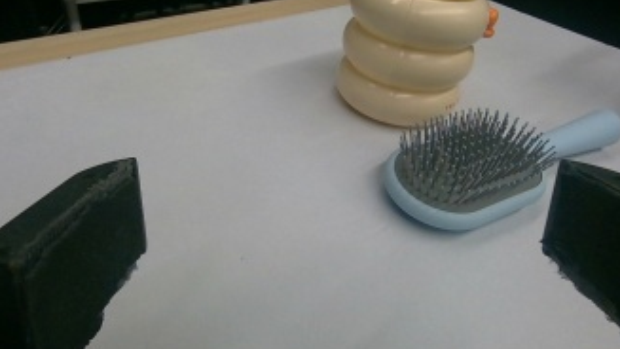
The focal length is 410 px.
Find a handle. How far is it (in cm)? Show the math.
Pixel: (590, 131)
Edges: (580, 118), (591, 150)
Apparent size = √((591 - 580)² + (150 - 118)²) = 34 px
Actual size ≈ 2.7 cm
Distance from the camera = focal length · actual size / apparent size = 410 · 2.7 / 34 = 32.6 cm
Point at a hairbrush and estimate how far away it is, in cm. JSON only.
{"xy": [471, 160], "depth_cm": 24.7}
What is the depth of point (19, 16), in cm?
122.2
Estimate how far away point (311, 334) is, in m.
0.184
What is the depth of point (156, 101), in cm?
31.3
